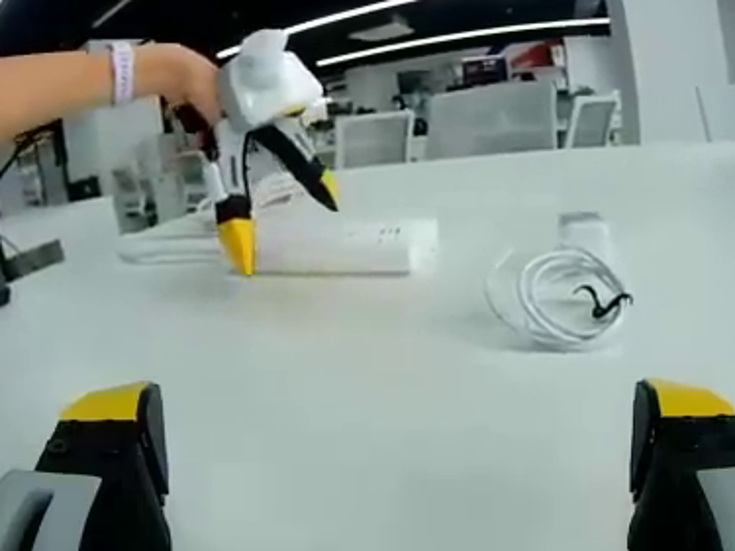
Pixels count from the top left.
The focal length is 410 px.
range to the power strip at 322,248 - 37.3 cm
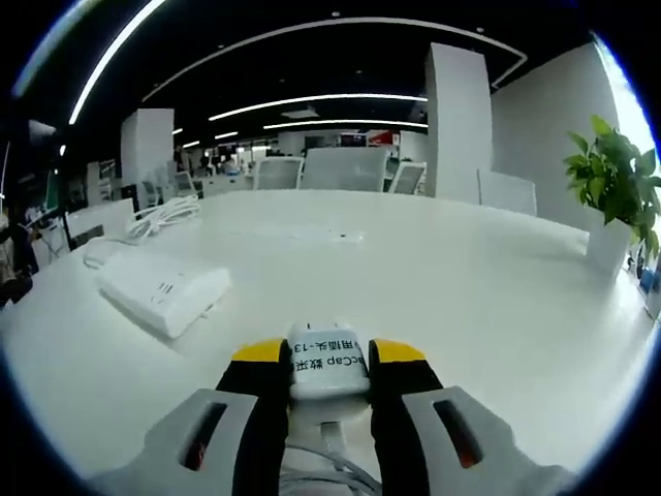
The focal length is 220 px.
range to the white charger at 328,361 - 8.9 cm
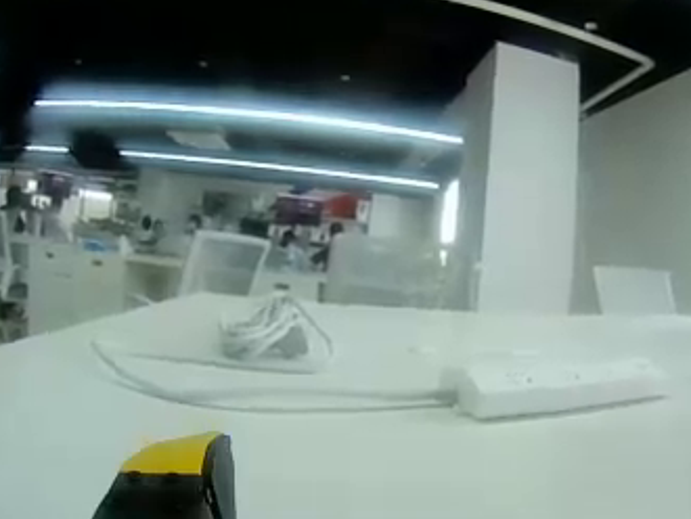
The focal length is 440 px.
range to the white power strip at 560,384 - 29.2 cm
